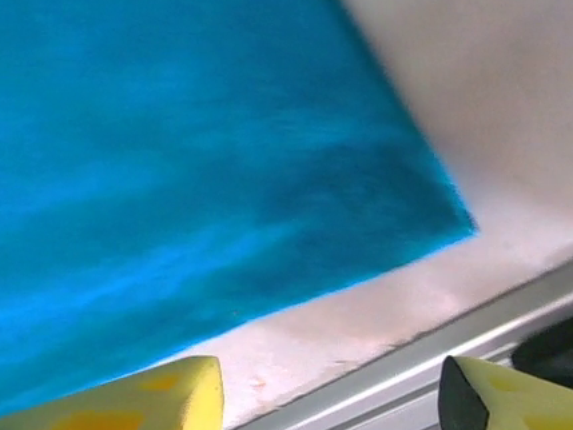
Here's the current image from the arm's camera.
what is distance between the surface at (516, 198) and the surface at (253, 50)
Reply in plain English.
Approximately 7 cm.

Please give distance of the surface at (528, 370) from the surface at (490, 207). Reply in plain English.
7 cm or so.

Which is further into the scene, the surface at (225, 95) or the surface at (528, 370)? Reply in plain English.
It's the surface at (528, 370).

camera to the surface at (421, 116) distance pls
Reply in plain English.
That's 10 cm.

